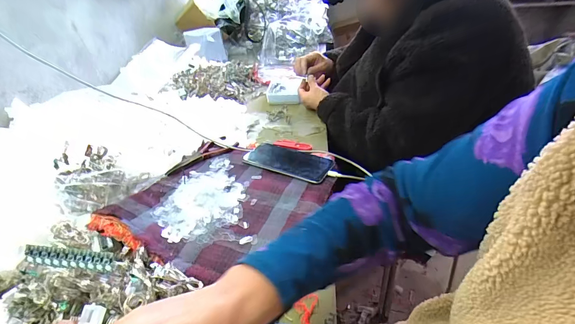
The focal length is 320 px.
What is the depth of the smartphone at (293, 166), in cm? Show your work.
Opposite edges: (247, 152), (326, 175)
True span parallel to the image plane ≈ 15.3 cm
Span in the image = sqrt((326 - 247)^2 + (175 - 152)^2) = 82 px
Distance from the camera = focal length * true span / span in the image = 320 * 15.3 / 82 = 59.7 cm
